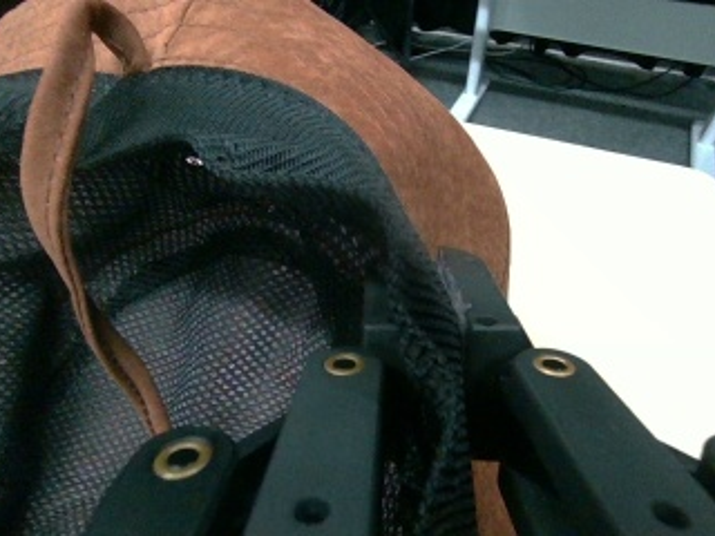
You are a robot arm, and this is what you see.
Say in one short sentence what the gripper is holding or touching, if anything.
The gripper has the dark mesh edge of a brown hat between its fingers.
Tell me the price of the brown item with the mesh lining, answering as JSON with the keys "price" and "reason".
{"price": null, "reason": "The photo doesn't show what it cost, so I can't tell."}
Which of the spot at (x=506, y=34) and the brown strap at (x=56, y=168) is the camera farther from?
The spot at (x=506, y=34)
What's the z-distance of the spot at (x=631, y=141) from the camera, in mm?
1525 mm
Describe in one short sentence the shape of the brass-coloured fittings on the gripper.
They are round rings with a hole in the middle.
